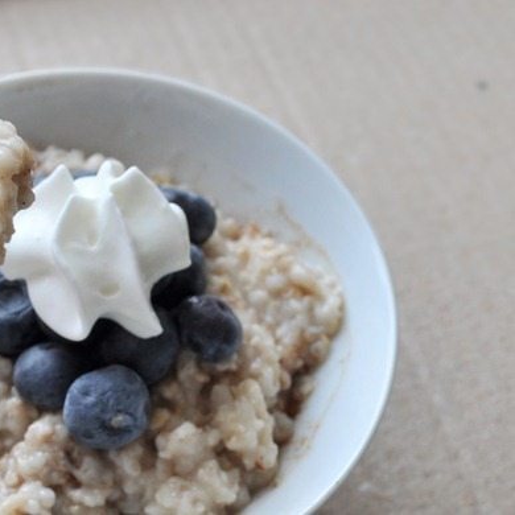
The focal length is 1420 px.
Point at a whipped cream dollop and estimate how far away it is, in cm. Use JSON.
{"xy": [97, 250], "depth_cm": 23.5}
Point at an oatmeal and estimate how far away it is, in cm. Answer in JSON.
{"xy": [37, 445], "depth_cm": 22.7}
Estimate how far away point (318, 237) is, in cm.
26.1
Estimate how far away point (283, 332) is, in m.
0.251
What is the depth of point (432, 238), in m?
0.299
